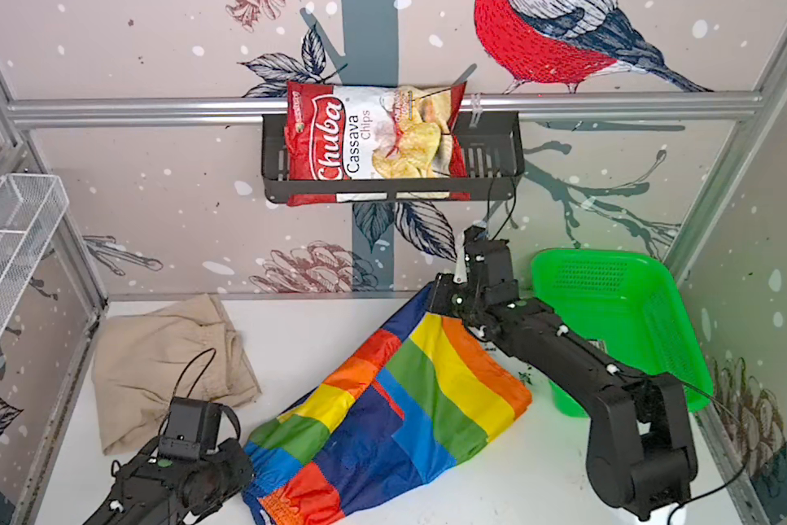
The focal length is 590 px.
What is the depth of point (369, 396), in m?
0.964
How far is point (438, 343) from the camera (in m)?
1.034
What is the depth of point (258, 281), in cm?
126.9
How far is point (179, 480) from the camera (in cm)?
61.7
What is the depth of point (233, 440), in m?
0.810
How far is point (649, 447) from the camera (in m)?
0.613
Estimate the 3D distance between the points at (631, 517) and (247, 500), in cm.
52.5
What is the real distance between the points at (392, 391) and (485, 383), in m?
0.168
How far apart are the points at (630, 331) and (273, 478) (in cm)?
78.1
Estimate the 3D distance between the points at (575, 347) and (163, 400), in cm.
69.3
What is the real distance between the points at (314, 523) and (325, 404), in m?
0.180
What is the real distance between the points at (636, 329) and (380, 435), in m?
0.597
